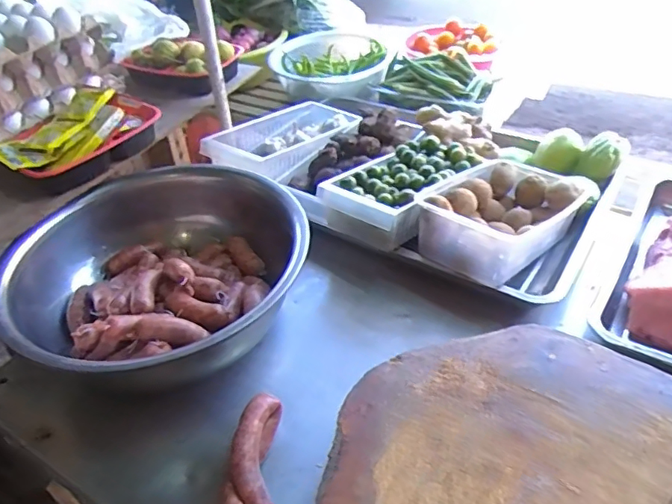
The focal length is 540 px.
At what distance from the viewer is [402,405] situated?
50.5 centimetres

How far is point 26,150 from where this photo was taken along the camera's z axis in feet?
2.363

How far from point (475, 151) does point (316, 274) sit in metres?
0.314

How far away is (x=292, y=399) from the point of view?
640 mm

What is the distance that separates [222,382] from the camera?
620mm

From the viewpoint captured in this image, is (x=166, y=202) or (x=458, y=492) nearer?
(x=458, y=492)

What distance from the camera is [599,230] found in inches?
30.34

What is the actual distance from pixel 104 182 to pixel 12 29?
0.280m

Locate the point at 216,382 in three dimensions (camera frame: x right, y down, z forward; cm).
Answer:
(-14.1, 15.4, 61.9)

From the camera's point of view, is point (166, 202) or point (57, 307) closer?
point (57, 307)

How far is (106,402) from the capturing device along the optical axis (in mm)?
603

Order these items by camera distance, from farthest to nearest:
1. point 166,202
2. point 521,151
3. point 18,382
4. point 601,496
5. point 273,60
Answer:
point 273,60 → point 521,151 → point 166,202 → point 18,382 → point 601,496

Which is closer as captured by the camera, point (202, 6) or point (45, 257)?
point (45, 257)

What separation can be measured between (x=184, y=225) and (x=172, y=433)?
0.298 meters

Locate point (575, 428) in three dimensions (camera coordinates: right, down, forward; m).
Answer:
(0.216, 0.160, 0.482)

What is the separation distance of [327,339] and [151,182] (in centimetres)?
34.6

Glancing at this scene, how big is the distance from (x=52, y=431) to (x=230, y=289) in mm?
263

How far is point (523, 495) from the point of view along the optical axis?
0.438m

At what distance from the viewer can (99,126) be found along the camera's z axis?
75.4 cm

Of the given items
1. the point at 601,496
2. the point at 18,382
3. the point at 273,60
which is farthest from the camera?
the point at 273,60

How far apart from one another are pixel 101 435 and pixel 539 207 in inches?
26.73

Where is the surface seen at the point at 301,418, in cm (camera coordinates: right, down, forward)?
(-4.1, 19.9, 62.6)

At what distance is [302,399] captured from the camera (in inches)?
25.41
